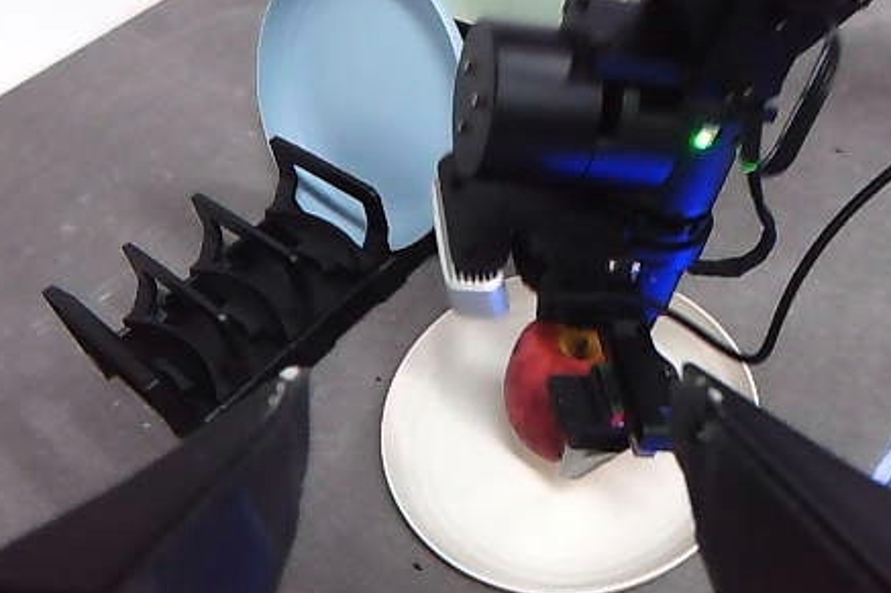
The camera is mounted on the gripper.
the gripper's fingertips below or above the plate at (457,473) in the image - above
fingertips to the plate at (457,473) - 1.9 centimeters left; 23.8 centimeters down; 30.7 centimeters forward
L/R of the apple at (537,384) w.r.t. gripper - right
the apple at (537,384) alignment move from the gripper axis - 2.2 centimeters right; 17.1 centimeters down
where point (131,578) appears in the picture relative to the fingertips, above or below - below
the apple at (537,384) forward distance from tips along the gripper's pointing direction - 28.7 centimeters
